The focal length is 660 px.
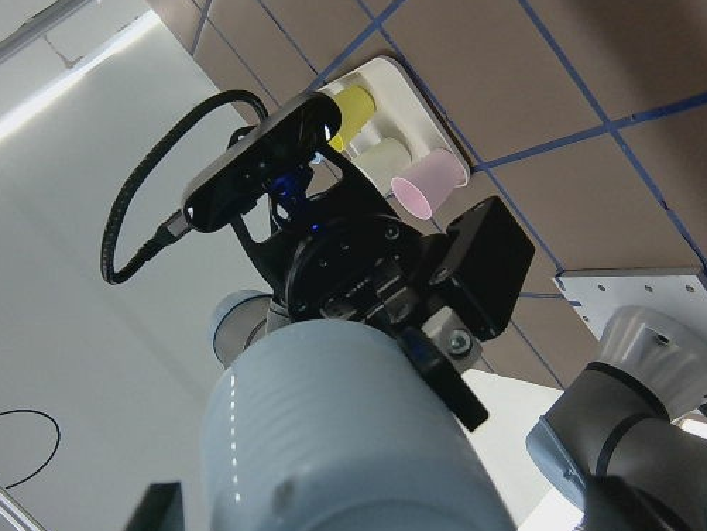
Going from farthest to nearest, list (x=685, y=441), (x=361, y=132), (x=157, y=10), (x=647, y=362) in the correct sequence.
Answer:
1. (x=157, y=10)
2. (x=361, y=132)
3. (x=647, y=362)
4. (x=685, y=441)

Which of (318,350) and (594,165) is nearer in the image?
(318,350)

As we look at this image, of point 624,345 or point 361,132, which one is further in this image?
point 361,132

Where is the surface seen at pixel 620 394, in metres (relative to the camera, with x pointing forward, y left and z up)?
(0.788, -0.315, -0.153)

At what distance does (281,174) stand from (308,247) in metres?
0.040

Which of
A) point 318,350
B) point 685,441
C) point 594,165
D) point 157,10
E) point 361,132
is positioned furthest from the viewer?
point 157,10

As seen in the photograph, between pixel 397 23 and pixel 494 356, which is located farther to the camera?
pixel 494 356

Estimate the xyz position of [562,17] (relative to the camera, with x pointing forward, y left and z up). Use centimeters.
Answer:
(62.8, -19.8, 23.6)

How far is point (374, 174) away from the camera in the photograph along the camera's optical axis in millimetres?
1013

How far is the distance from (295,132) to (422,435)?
193mm

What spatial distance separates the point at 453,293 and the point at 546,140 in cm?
57.2

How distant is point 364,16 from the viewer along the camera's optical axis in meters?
0.855

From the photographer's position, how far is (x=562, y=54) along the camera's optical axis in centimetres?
66.0

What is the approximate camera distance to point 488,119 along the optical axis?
0.823 meters

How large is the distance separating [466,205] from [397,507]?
909 millimetres

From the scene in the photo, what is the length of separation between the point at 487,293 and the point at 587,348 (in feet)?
2.870

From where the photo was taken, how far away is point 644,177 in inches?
27.61

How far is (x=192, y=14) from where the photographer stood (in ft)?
4.092

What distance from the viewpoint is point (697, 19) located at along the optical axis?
0.531 metres

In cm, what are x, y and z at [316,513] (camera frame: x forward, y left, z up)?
(13.3, 0.7, -5.0)

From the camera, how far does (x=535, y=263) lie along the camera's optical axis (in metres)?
0.994

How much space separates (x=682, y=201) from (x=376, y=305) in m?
0.536

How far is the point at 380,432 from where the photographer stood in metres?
0.148
